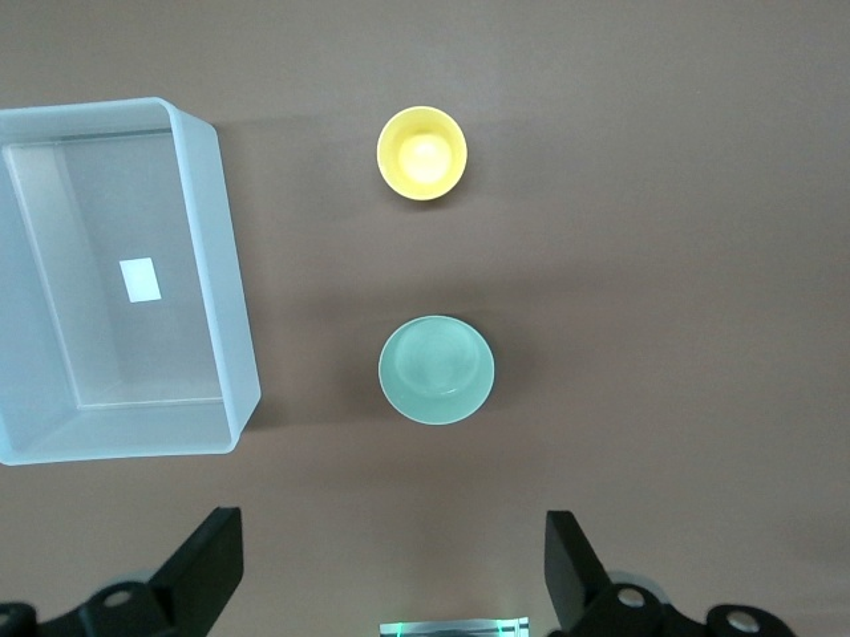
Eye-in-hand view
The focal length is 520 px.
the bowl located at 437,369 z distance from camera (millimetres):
579
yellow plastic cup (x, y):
421,153
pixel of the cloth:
No cloth in view.
